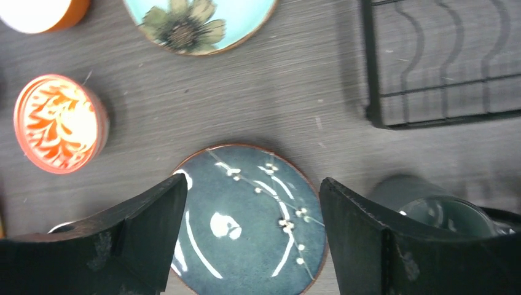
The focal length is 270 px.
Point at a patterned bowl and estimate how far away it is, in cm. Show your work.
Location: (62, 123)
Opposite edges: (26, 84), (90, 160)
Span in the image = √((90 − 26)² + (160 − 84)²) = 99 px
Real span ≈ 11.6 cm
Distance = focal length × real span / span in the image = 270 × 11.6 / 99 = 31.6 cm
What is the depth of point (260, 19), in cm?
28.1
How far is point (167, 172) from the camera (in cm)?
35.1
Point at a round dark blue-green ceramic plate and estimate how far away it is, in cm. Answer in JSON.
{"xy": [250, 245], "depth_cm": 34.1}
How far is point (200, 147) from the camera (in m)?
0.338
